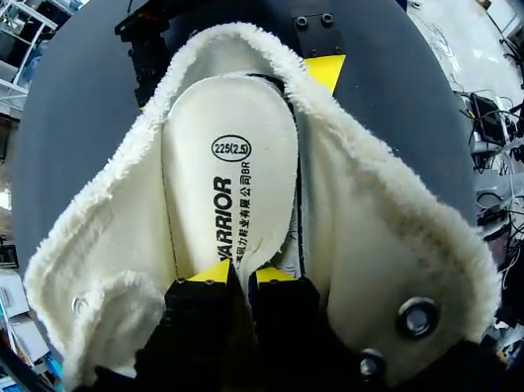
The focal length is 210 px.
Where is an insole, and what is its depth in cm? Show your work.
Position in the image: (228, 133)
Edges: (164, 180), (296, 180)
Span in the image = 296 - 164 = 132 px
Real span ~ 5.6 cm
Distance from the camera = focal length * real span / span in the image = 210 * 5.6 / 132 = 8.9 cm
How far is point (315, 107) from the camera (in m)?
0.060
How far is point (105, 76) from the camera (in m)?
0.159
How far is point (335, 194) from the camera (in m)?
0.061
